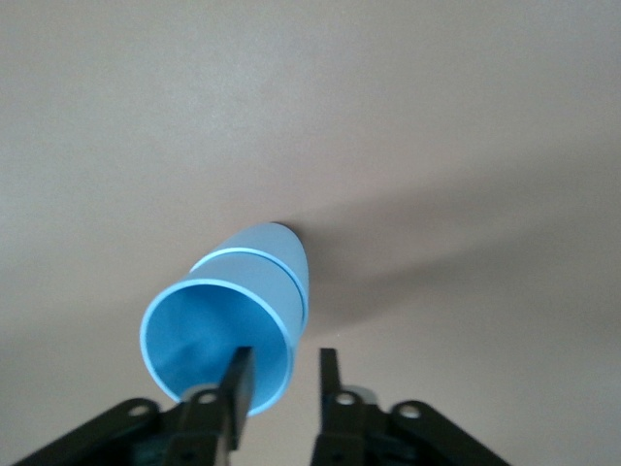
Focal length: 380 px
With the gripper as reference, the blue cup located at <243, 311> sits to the left.
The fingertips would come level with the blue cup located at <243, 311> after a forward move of 3 inches.
